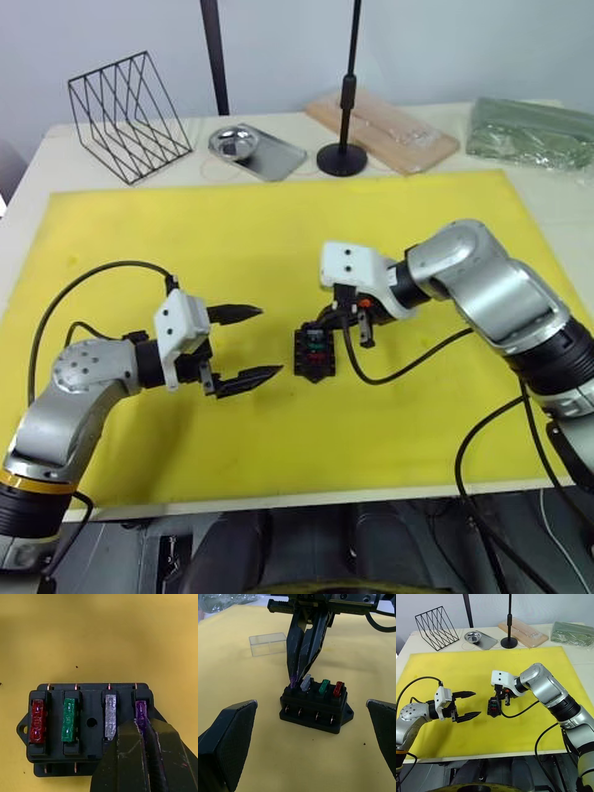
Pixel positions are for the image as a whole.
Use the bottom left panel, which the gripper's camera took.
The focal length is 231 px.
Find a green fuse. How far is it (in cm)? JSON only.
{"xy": [69, 720], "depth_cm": 11.6}
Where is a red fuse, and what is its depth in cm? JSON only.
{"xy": [37, 721], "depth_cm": 11.7}
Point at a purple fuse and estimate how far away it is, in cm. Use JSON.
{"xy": [141, 710], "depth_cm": 11.6}
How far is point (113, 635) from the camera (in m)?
0.158
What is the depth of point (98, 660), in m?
0.153
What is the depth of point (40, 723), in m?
0.117
